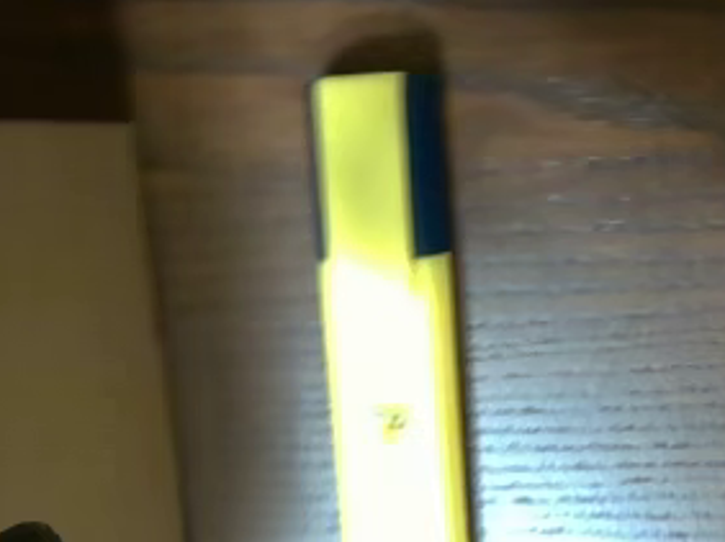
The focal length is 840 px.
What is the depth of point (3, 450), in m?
0.133
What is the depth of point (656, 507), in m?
0.164
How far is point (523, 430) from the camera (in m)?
0.167
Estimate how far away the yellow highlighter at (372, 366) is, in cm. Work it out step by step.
True size ≈ 2.4 cm
Opposite edges: (327, 369), (455, 361)
Size in the image = √((455 − 327)² + (369 − 361)²) = 128 px
Distance = focal length × true size / size in the image = 840 × 2.4 / 128 = 15.8 cm
